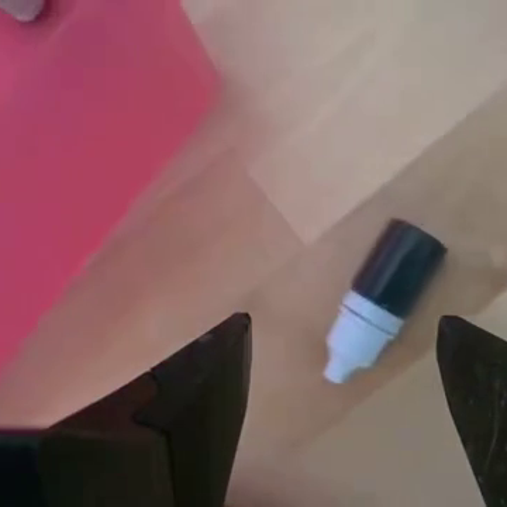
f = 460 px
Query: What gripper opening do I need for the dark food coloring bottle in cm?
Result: 1.8 cm
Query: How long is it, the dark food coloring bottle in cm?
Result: 5.2 cm
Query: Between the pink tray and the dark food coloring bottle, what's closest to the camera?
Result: the dark food coloring bottle
